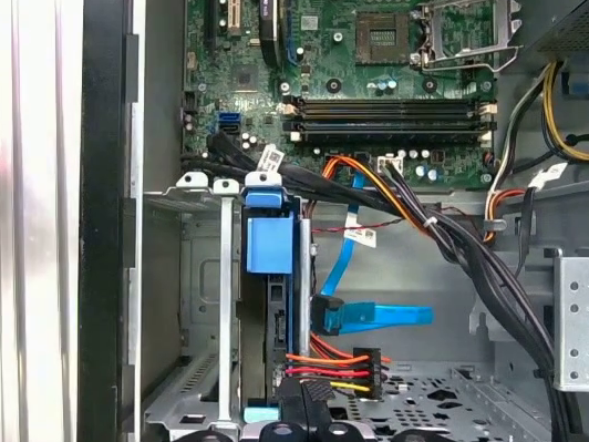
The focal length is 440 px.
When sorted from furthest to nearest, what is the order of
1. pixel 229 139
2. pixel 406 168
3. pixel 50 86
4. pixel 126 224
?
pixel 50 86 → pixel 406 168 → pixel 229 139 → pixel 126 224

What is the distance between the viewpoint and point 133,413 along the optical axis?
19.7 centimetres

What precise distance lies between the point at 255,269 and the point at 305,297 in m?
0.030

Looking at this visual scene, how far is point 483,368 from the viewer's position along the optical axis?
13.97 inches

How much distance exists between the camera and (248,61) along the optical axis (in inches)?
13.92

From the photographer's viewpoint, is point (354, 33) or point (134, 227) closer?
point (134, 227)

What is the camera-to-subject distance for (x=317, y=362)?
0.676 ft

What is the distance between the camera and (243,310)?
0.689ft

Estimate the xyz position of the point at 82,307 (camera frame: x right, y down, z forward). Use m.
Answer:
(-0.095, 0.039, 0.190)

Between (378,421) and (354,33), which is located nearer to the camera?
(378,421)

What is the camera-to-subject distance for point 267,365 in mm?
209

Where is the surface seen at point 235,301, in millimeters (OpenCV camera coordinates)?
(-29, 39, 211)

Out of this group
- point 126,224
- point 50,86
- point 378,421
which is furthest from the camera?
point 50,86

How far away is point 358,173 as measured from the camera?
12.25 inches

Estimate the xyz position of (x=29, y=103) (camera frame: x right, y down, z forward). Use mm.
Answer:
(-232, -103, 373)

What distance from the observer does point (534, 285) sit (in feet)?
1.150

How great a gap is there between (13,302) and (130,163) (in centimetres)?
25.8

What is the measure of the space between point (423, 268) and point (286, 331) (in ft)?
0.611

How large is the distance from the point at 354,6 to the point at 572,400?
30.6 centimetres

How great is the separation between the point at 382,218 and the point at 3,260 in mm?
327

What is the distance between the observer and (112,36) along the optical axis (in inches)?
7.67

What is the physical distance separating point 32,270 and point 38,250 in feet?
0.059

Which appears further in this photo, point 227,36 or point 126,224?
point 227,36
